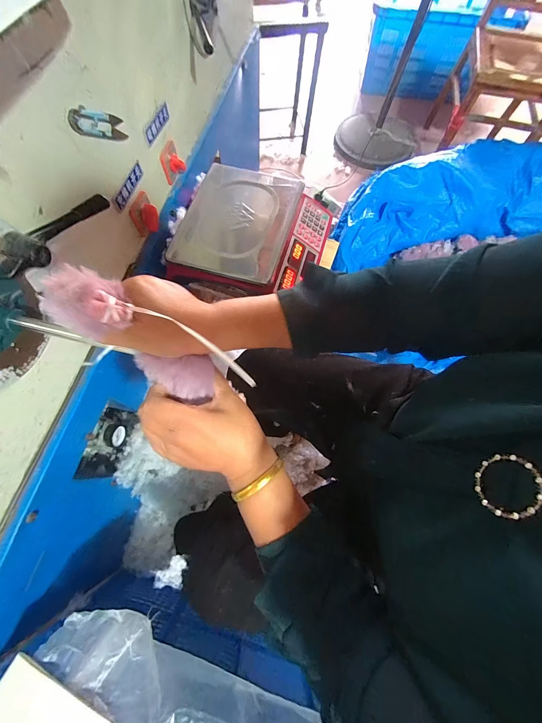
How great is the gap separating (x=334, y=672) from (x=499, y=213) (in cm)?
154.2

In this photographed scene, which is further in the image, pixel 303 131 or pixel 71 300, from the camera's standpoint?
pixel 303 131

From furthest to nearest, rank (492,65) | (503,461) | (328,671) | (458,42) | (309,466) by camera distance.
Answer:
1. (458,42)
2. (492,65)
3. (309,466)
4. (328,671)
5. (503,461)

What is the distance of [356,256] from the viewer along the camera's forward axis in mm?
998

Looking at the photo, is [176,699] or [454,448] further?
[176,699]

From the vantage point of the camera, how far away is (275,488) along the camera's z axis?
273 millimetres

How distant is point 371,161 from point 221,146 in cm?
77.3

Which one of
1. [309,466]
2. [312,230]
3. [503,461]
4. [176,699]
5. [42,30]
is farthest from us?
[309,466]

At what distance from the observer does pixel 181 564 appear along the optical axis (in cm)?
40.9

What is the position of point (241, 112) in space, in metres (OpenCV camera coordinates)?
(-0.122, -1.031, 1.158)

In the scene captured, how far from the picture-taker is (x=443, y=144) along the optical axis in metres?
1.41

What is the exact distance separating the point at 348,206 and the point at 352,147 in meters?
0.72

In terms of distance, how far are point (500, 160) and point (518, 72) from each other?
1.260 ft

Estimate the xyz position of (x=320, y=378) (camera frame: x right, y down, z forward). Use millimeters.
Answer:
(81, 28, 461)

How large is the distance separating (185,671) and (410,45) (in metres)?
2.52

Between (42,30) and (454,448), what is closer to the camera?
(454,448)

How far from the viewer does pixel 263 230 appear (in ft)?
2.28

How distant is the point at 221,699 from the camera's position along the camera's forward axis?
38.5cm

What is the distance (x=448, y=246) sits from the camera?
119.0 centimetres

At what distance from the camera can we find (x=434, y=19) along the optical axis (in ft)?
4.55

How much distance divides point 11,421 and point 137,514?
50.9 centimetres

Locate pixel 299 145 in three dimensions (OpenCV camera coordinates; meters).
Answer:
(0.152, -1.131, 1.461)

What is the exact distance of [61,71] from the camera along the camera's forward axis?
33.0 cm
